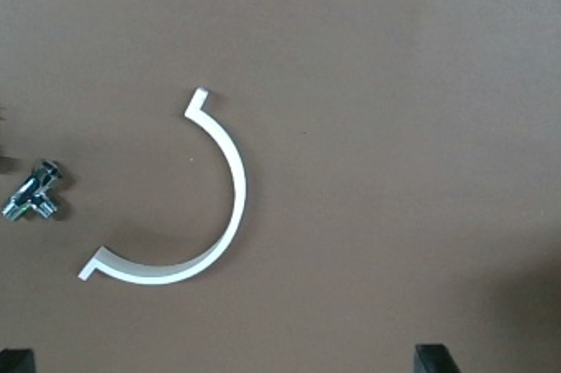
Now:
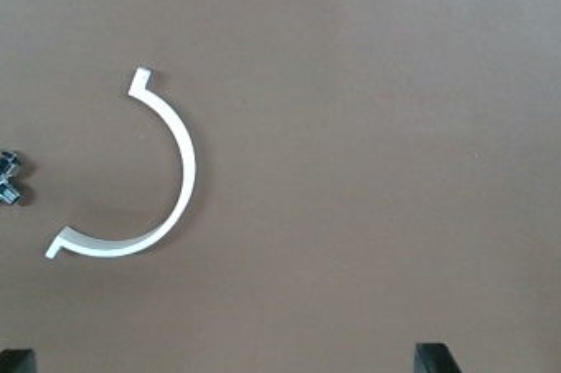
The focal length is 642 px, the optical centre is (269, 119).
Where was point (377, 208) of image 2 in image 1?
[432, 258]
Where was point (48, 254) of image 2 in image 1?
[81, 275]
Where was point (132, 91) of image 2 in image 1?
[186, 111]
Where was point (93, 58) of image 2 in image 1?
[148, 72]
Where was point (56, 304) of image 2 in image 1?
[84, 326]
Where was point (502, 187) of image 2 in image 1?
out of view
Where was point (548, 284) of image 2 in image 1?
out of view
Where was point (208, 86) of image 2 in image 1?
[268, 113]
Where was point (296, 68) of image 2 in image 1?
[362, 103]
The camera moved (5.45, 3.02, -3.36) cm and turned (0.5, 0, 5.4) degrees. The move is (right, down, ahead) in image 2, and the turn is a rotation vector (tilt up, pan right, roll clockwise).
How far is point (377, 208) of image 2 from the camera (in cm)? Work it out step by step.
Same point in image 1: (432, 258)
Lens distortion: small
Corrected for the turn = (432, 258) rotated by (-0.5, 0, -5.4) degrees = (445, 248)
Shift in x = 445 - 377 = 68 px
Pixels from centre = 445 - 269 = 176 px
Depth = (focal length · move right - pixels from centre · move ahead) / shift = (642 · 5.45 - 176 · (-3.36)) / 68 = (3498.9 - (-591.36)) / 68 = 4090.26 / 68 = 60.2 cm
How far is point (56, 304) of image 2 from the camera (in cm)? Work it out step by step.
Same point in image 1: (84, 326)
Lens distortion: small
Corrected for the turn = (84, 326) rotated by (-0.5, 0, -5.4) degrees = (104, 349)
Shift in x = 104 - 56 = 48 px
Pixels from centre = 104 - 269 = -165 px
Depth = (focal length · move right - pixels from centre · move ahead) / shift = (642 · 5.45 - (-165) · (-3.36)) / 48 = (3498.9 - 554.4) / 48 = 2944.5 / 48 = 61.3 cm
